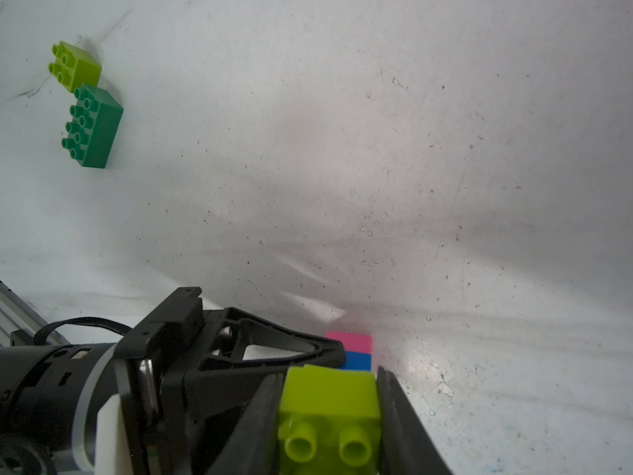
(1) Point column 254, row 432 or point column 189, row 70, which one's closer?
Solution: point column 254, row 432
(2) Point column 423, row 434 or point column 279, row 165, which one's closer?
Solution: point column 423, row 434
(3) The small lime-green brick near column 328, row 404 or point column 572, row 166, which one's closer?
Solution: small lime-green brick near column 328, row 404
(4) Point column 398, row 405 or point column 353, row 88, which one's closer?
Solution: point column 398, row 405
